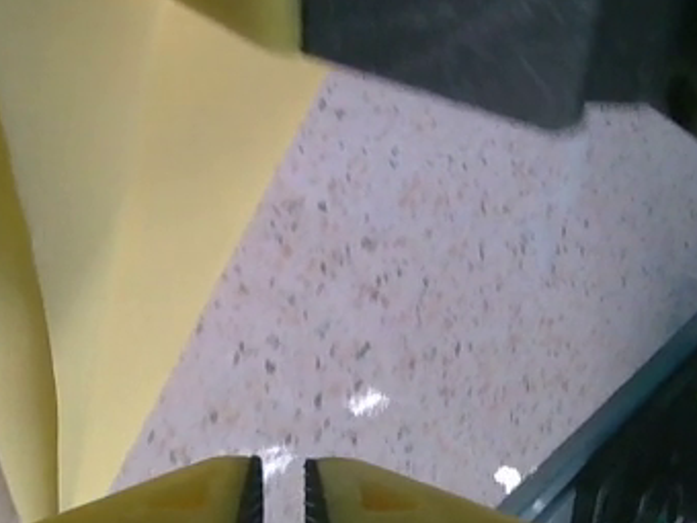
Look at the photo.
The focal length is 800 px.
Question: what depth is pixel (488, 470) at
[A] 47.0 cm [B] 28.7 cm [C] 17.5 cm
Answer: B

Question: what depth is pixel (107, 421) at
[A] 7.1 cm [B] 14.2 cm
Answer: B

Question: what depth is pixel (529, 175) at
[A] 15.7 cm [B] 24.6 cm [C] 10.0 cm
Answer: B

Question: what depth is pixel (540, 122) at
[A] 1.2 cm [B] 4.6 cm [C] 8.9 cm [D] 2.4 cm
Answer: C

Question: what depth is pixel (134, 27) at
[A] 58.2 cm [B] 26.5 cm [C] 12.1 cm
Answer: C

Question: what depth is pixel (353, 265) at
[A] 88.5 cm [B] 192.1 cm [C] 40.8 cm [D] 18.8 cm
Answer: D

